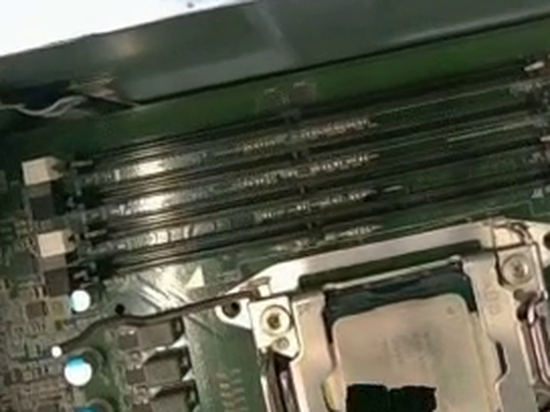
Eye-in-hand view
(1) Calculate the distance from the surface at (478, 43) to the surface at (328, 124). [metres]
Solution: Close to 0.049 metres.
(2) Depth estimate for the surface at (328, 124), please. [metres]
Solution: Roughly 0.230 metres.
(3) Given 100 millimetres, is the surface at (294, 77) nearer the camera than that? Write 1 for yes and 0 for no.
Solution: 0
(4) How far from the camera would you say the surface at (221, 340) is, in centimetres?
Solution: Its depth is about 23.8 centimetres.
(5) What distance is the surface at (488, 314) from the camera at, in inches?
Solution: 8.8 inches from the camera.
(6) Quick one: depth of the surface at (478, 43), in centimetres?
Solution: Maybe 22.3 centimetres.
